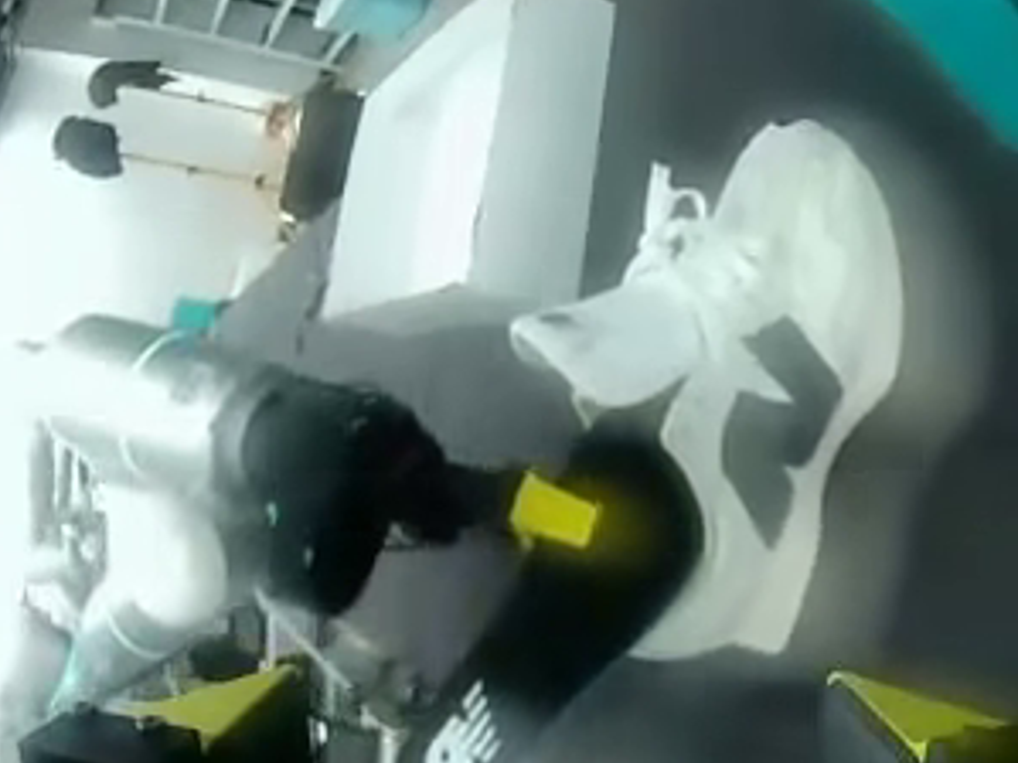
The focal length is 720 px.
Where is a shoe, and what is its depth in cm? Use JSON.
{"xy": [757, 311], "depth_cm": 31.9}
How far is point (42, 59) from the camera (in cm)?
336.6
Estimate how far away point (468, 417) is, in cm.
68.8
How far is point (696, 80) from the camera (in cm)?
47.2
